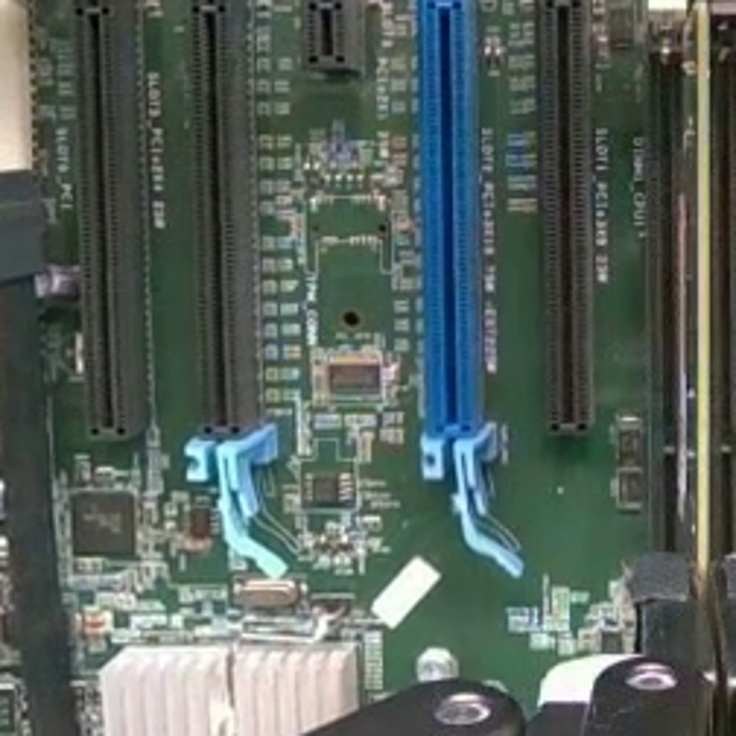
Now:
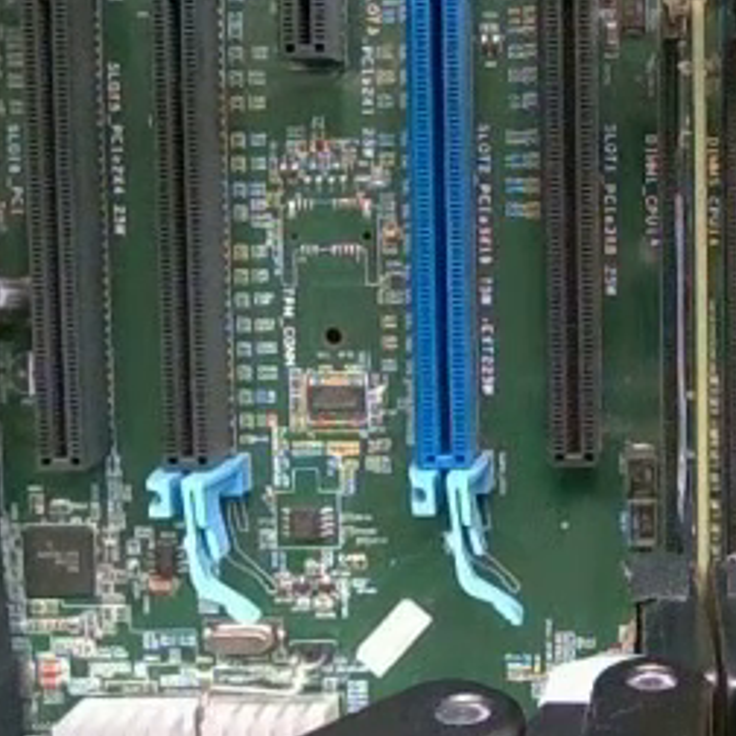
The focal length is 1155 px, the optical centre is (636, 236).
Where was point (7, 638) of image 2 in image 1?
[56, 592]
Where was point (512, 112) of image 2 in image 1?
[513, 117]
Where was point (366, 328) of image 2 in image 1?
[381, 312]
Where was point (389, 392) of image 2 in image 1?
[402, 370]
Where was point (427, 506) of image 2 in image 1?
[436, 471]
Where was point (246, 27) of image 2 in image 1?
[273, 41]
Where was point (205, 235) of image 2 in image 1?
[237, 227]
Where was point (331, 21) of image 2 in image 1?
[350, 36]
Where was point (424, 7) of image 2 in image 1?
[434, 22]
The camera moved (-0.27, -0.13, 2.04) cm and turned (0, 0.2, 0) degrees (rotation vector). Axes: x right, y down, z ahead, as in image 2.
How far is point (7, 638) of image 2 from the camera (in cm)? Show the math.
In image 1: (56, 592)
Lens distortion: too large to triangulate
Estimated depth ≈ 18.9 cm
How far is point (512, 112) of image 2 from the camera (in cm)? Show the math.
In image 1: (513, 117)
Lens distortion: small
Without the rotation = (513, 117) rotated by (0, -0.2, 0) degrees = (509, 117)
Shift in y = 117 − 112 = 5 px, too small to triangulate
Estimated depth ≈ 19.0 cm
